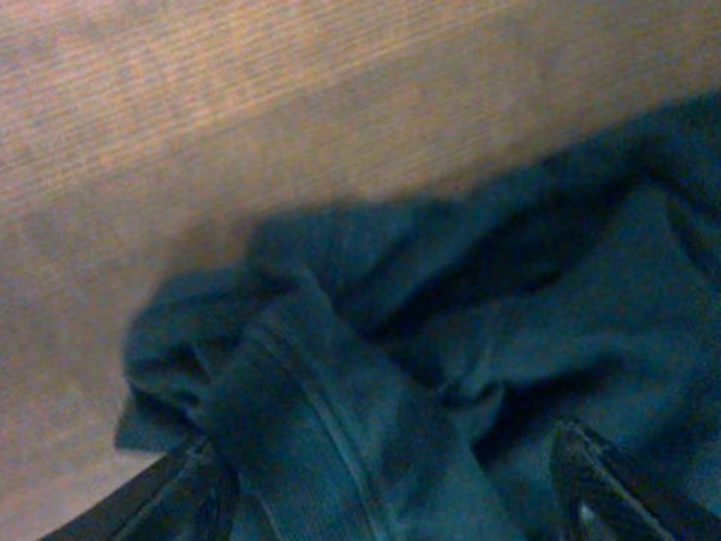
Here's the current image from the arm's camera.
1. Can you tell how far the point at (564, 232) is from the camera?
about 13 cm
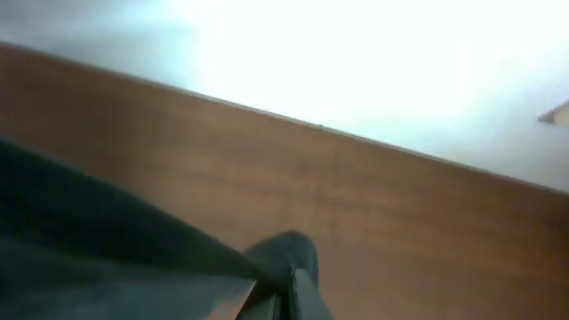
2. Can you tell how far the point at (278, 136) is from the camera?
about 44 cm
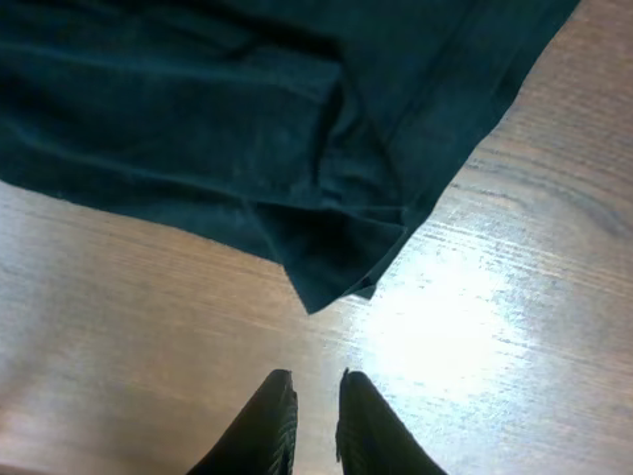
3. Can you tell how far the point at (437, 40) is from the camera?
about 16 cm
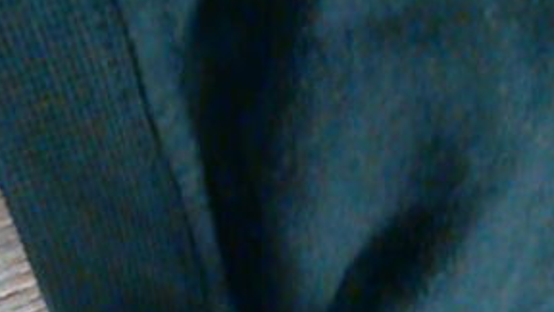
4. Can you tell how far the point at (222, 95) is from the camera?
about 9 cm
